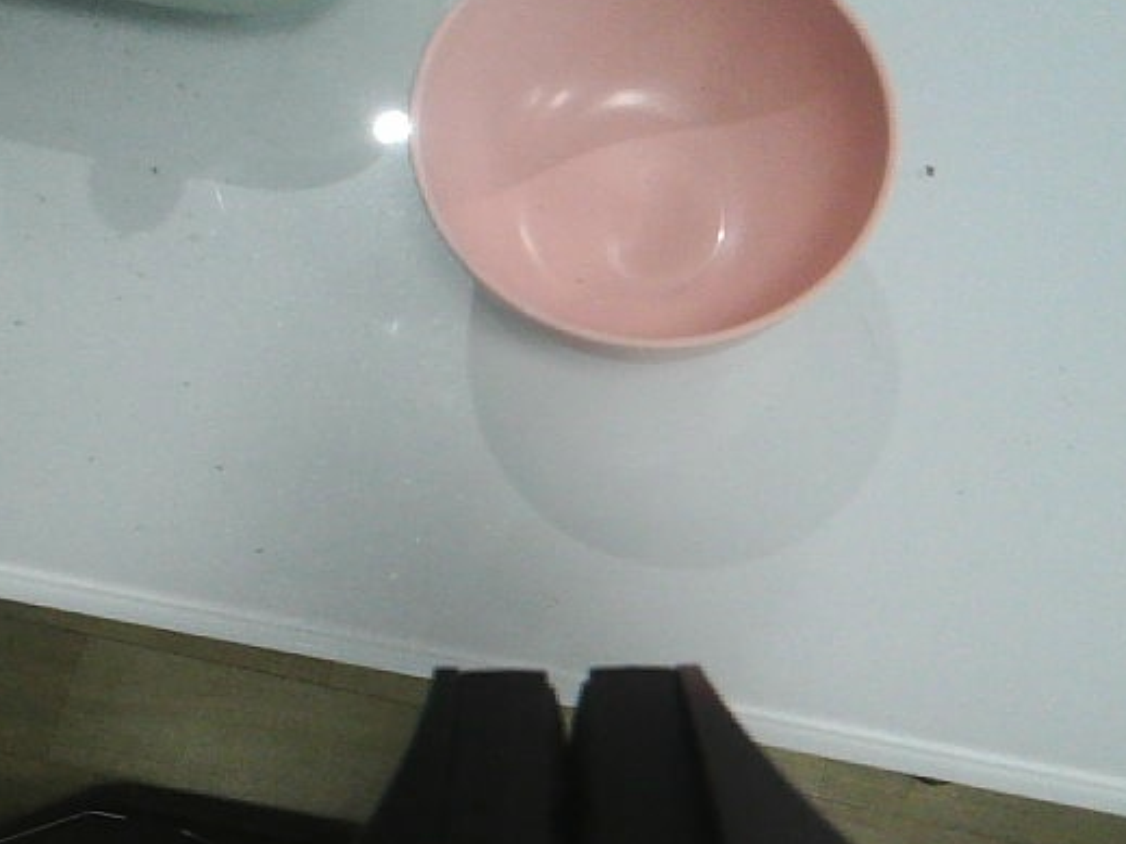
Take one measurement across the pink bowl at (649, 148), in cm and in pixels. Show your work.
Real span: about 12.9 cm
Edges: (413, 156), (888, 156)
Span in the image = 888 - 413 = 475 px
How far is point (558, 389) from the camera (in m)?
0.330
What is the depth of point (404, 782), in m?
0.088
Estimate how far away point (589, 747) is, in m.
0.096
